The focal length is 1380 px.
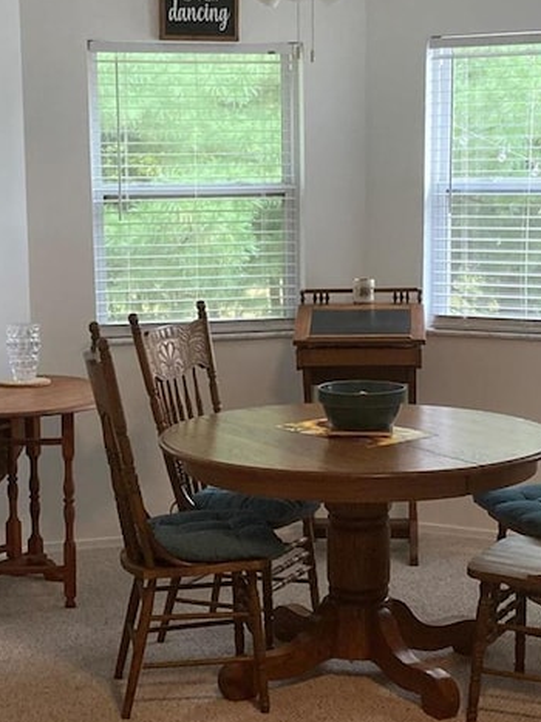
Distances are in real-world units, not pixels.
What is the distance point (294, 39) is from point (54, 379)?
1.66m

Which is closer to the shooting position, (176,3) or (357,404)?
(357,404)

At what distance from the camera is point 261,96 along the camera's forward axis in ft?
18.3

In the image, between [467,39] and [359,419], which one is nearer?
[359,419]

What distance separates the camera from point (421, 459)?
11.4 ft

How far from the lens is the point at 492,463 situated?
3.45m

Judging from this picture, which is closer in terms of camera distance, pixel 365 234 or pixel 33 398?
pixel 33 398

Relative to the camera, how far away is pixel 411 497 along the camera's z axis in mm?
3393

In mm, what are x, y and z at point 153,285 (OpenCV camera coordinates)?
(-467, -302, 5530)

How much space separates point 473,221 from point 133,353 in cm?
147

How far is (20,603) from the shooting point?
15.5 feet

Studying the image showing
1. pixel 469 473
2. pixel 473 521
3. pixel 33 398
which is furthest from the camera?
pixel 473 521

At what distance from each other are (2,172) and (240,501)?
178cm

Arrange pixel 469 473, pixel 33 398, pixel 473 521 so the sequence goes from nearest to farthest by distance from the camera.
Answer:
pixel 469 473, pixel 33 398, pixel 473 521

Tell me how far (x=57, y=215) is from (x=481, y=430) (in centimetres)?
216

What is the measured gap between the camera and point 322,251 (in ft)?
18.5

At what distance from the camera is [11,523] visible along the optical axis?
4.89m

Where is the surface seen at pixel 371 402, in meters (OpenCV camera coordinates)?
(0.28, 0.11, 3.78)

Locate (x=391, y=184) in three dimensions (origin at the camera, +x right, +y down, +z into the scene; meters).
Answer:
(0.49, -0.72, 5.65)

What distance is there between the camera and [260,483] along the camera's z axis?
341 centimetres

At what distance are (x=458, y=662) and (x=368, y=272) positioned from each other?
83.1 inches

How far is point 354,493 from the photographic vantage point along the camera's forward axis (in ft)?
11.0

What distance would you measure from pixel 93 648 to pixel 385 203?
234 centimetres
